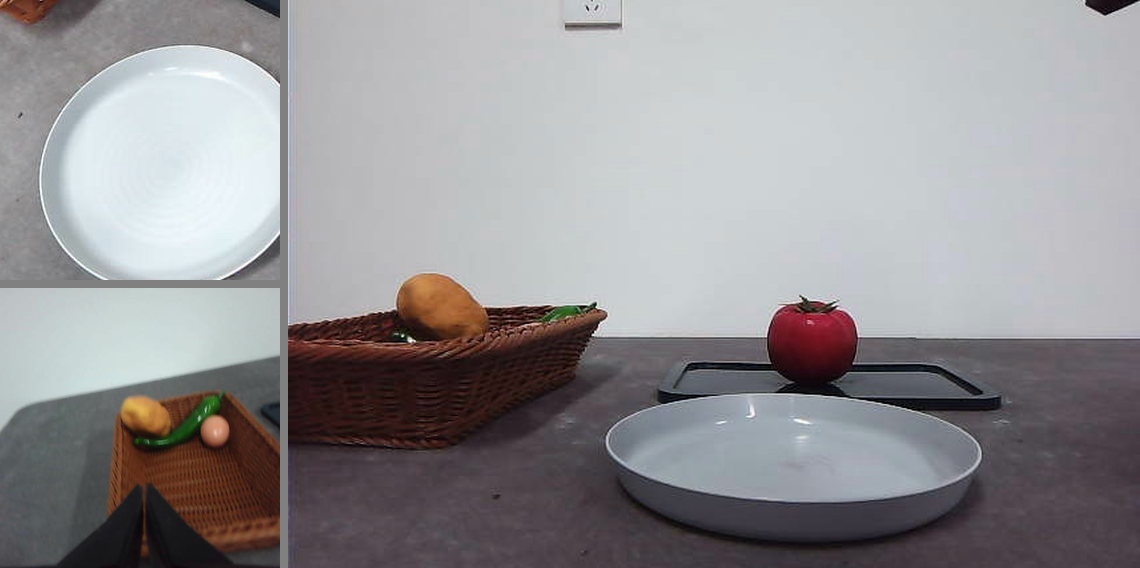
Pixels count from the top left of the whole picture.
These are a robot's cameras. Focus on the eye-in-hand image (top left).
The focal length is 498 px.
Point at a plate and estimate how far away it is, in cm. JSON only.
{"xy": [174, 167], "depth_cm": 35.5}
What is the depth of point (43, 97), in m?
0.417
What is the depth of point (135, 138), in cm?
37.2
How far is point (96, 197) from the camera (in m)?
0.363
